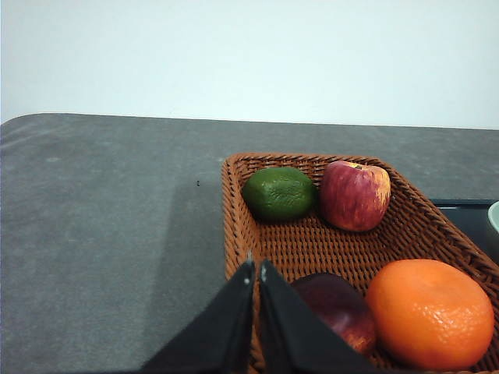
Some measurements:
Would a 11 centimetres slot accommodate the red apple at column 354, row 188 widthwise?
Yes.
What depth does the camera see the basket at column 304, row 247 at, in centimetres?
34.7 centimetres.
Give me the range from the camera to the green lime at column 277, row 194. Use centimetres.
35.4 centimetres.
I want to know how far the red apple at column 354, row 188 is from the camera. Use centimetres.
Depth: 34.1 centimetres.
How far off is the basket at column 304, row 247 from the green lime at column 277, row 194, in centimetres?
Best guess: 5.8 centimetres.
